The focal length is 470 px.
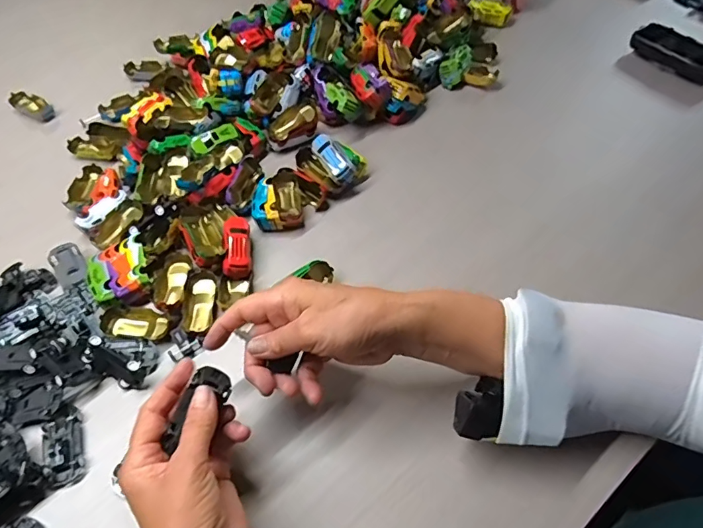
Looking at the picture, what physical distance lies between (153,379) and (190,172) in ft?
0.81

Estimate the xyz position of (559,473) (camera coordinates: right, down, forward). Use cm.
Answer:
(16.0, 16.3, 37.2)

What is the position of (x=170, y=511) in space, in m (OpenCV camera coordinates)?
(-0.106, 0.145, 0.258)

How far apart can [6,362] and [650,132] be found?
80.8cm

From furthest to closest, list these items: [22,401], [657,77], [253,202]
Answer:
[657,77] → [253,202] → [22,401]

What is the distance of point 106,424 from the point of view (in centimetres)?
37.8

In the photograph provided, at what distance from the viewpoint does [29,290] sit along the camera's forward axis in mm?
430

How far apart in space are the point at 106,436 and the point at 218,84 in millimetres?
422

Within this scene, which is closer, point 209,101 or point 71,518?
point 71,518

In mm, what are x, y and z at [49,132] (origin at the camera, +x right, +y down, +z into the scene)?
(-403, -174, 590)

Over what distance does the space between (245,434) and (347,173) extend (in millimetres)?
306

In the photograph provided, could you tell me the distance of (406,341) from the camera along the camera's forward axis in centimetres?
33.3

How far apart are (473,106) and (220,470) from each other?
0.57 m

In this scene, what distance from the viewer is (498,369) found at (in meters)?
0.34

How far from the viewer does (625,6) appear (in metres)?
0.71

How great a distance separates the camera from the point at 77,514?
1.099 ft

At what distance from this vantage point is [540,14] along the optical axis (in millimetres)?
758

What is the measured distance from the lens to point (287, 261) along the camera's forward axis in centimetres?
49.1

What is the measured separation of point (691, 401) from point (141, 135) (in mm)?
568

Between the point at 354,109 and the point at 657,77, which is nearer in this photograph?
the point at 354,109

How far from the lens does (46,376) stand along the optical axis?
1.237ft

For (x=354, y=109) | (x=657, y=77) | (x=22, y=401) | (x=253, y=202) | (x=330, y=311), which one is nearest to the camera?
(x=330, y=311)

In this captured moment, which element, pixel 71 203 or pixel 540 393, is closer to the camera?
pixel 540 393
